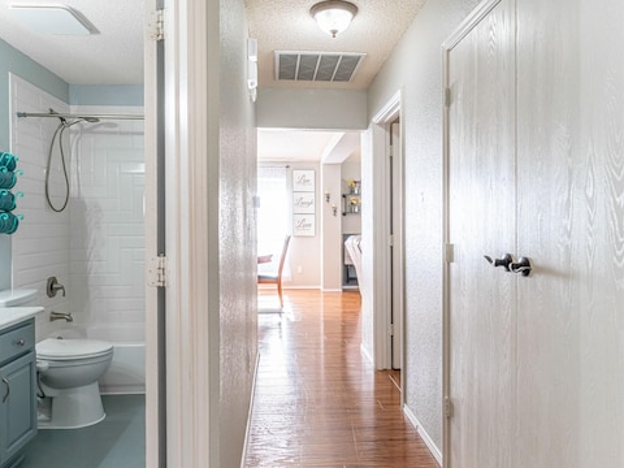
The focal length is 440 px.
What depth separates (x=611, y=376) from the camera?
3.43 ft

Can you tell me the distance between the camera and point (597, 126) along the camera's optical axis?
110 centimetres

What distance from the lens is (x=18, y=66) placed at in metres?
2.92

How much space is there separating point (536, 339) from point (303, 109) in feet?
10.4

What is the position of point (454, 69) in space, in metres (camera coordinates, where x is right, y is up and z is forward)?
(0.68, 0.78, 2.06)

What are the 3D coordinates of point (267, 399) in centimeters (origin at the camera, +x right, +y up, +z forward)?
(-32, -118, 310)

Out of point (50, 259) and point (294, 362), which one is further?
point (294, 362)

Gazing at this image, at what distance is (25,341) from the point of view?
2.25m

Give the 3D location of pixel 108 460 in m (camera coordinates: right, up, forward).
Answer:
(-1.11, -1.24, 2.39)

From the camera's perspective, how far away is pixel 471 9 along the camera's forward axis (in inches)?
73.0

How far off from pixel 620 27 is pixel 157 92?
4.01ft

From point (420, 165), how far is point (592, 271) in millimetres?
1584

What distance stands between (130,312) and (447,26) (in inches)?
118

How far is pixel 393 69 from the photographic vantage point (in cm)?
320

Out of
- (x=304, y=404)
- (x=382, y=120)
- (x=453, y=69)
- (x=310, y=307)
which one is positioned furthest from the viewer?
(x=310, y=307)

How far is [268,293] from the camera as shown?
767 cm

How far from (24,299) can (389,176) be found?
283 cm

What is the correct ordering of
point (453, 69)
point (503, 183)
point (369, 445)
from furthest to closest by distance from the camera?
point (369, 445) → point (453, 69) → point (503, 183)

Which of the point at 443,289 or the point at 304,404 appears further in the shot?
the point at 304,404

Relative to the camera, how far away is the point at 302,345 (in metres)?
4.50

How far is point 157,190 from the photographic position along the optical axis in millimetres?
1317

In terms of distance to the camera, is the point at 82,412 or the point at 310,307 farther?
the point at 310,307

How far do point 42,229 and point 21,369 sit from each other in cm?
132
